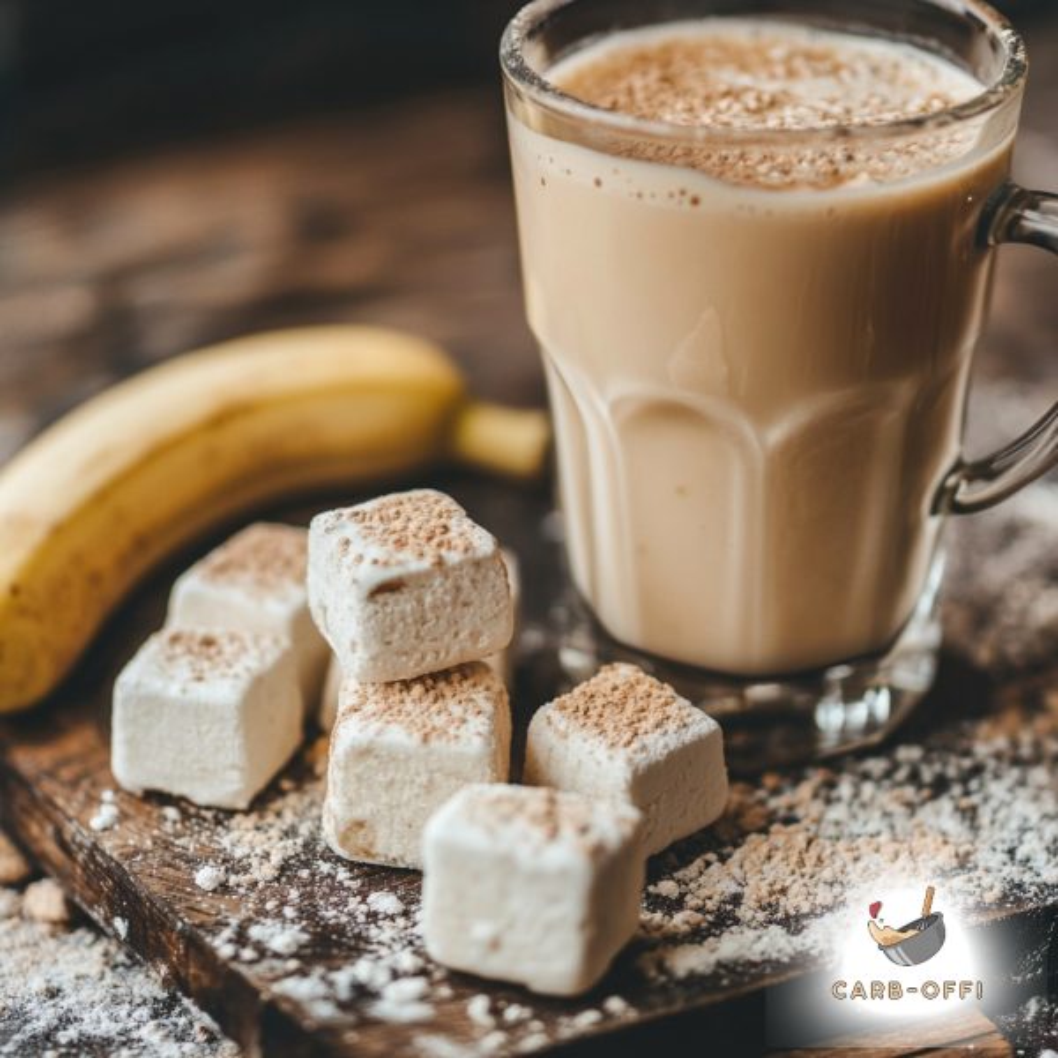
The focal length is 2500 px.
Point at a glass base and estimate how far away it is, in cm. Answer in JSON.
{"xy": [782, 699], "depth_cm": 41.9}
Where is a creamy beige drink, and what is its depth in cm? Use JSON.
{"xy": [755, 337], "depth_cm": 37.9}
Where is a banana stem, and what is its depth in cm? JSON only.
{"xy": [501, 439], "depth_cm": 49.5}
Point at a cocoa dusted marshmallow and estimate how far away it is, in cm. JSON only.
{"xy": [531, 886], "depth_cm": 34.6}
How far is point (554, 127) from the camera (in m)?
0.377
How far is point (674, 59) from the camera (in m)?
0.411
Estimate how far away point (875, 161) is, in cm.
36.9
